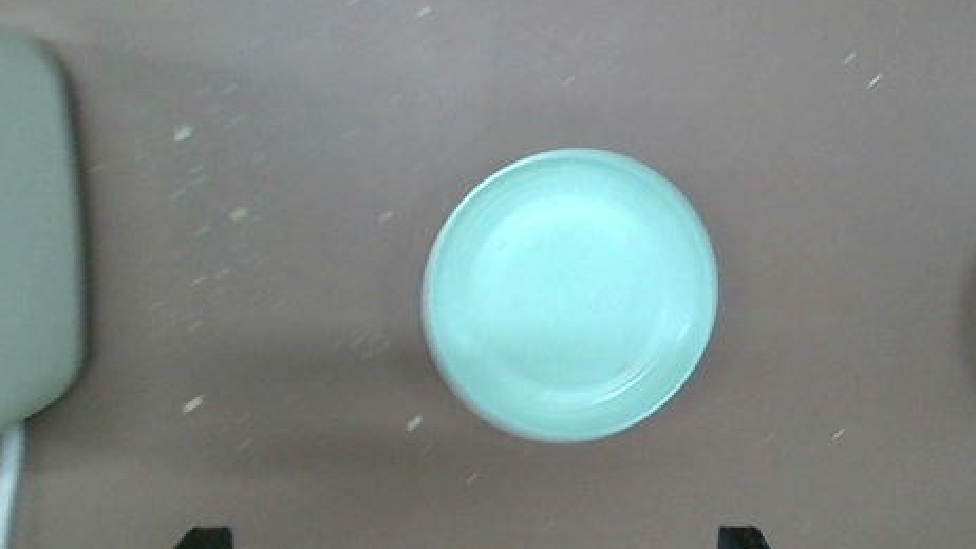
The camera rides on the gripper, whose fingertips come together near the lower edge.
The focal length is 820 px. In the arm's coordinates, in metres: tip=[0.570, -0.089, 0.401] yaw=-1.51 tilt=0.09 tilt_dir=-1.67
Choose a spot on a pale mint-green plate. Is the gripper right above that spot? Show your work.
Pale mint-green plate: at (569, 298)
Where the gripper would land: (464, 267)
Offset right in the image: about 0.072 m
Offset up in the image: about -0.024 m
Image right, in the arm's axes = (cos(yaw), sin(yaw)) = (cos(-1.51), sin(-1.51)) = (0.061, -0.998)
Image up, in the arm's axes = (-sin(yaw), cos(yaw)) = (0.998, 0.061)
Move = offset right * image right + offset up * image up = 0.072 * (0.061, -0.998) + (-0.024) * (0.998, 0.061) = (-0.020, -0.073) m
New position = tip + move = (0.570, -0.089) + (-0.020, -0.073) = (0.550, -0.162) m
Length of the move = sqrt((-0.020)^2 + (-0.073)^2) = 0.076 m
Lined up (within 0.02 m)? 0.076 >= 0.02, so no
